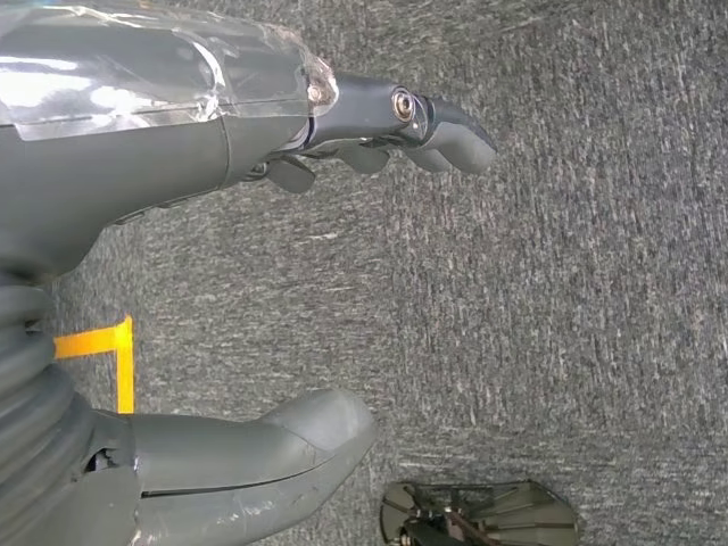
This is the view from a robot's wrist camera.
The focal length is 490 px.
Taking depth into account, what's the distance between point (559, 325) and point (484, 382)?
0.083m
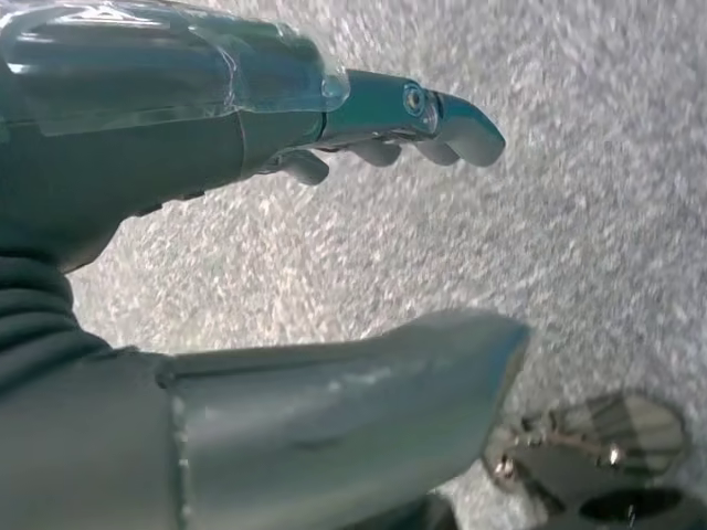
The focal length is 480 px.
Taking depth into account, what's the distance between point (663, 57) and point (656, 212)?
0.132m
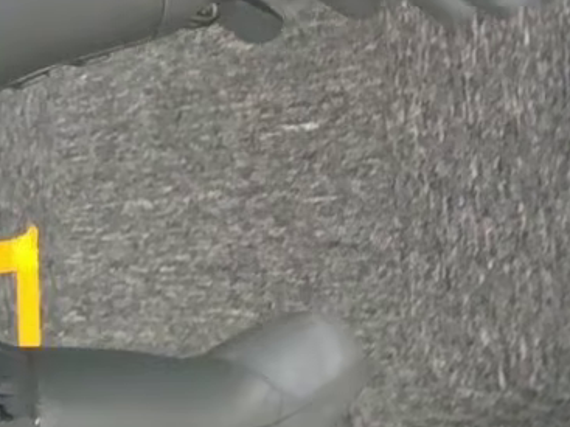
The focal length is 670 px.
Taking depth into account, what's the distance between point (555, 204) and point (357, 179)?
0.150m
